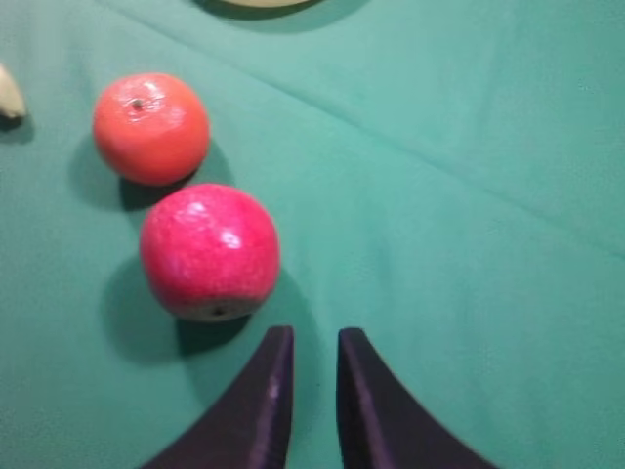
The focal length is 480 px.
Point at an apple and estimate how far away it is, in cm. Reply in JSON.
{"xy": [209, 251], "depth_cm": 24.5}
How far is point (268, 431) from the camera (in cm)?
7.5
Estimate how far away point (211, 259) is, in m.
0.24
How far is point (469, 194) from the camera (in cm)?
33.1
